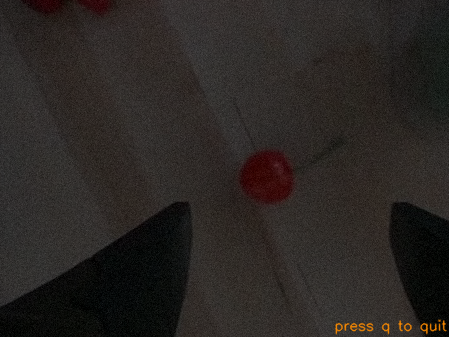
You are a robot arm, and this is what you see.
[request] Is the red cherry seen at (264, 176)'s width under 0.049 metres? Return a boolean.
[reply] True
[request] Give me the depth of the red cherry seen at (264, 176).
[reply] Maybe 0.196 metres.
